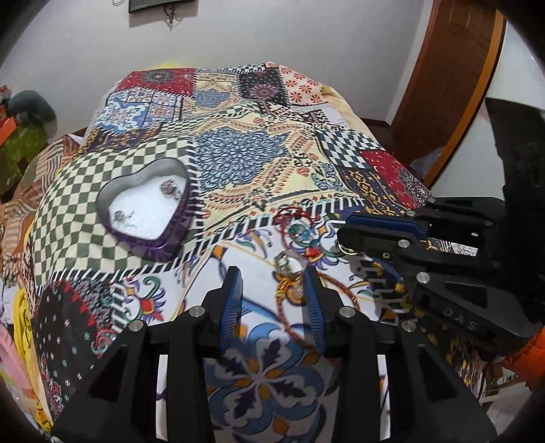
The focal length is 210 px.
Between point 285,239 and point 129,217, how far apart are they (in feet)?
0.458

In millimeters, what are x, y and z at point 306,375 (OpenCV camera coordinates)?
(18, 85, 90)

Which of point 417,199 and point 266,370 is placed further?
point 417,199

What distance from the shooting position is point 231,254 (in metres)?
0.143

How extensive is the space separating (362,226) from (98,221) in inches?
9.72

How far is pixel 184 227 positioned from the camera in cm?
17.4

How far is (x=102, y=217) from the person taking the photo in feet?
0.464

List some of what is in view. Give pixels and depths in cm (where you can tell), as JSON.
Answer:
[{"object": "braided gold cord", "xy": [282, 288]}, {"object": "wooden door", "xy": [453, 78]}, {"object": "purple heart-shaped tin", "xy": [146, 208], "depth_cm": 16.6}]

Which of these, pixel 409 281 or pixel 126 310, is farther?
pixel 126 310

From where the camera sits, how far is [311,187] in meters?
0.192

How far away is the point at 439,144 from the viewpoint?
4.096 feet

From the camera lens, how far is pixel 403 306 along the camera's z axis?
0.117 meters

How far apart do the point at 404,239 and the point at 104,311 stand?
8.52 inches

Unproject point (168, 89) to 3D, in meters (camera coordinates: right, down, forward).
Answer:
(-0.290, -0.360, 0.446)

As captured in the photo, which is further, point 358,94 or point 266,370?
point 358,94

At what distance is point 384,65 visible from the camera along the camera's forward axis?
50.47 inches

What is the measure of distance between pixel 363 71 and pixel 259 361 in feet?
6.465

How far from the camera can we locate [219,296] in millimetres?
89
